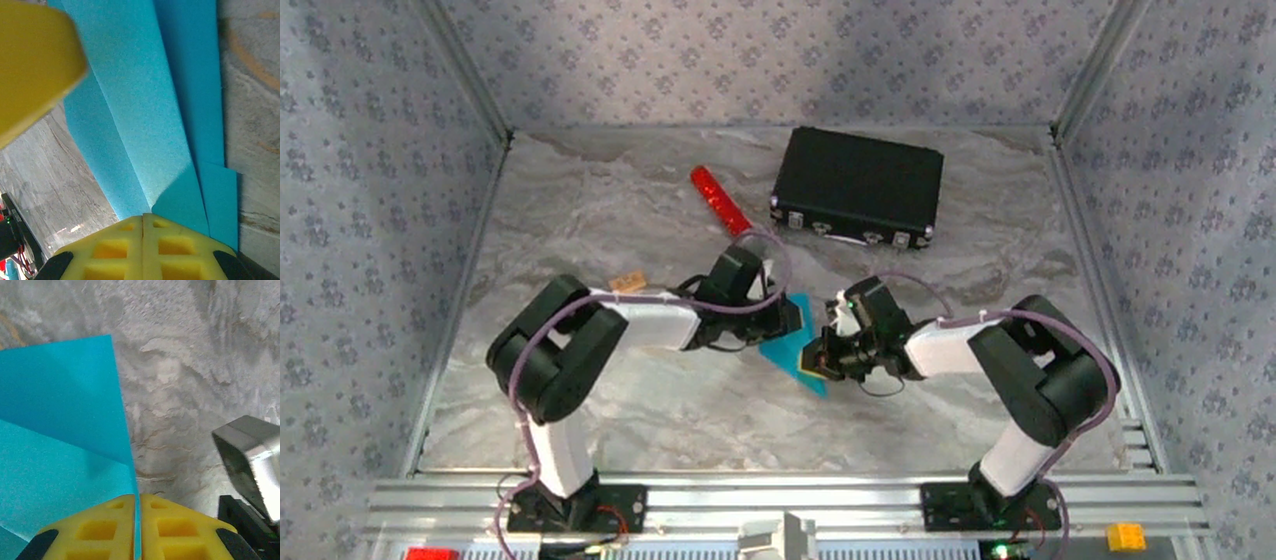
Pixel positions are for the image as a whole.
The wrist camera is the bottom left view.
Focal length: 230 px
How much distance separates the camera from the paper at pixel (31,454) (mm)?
80 mm
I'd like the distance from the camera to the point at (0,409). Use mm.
72 mm
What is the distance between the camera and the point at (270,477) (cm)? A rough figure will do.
10 cm
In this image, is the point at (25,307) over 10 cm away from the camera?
no
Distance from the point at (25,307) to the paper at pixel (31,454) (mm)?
51 mm
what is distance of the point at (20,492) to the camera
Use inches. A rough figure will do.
3 in
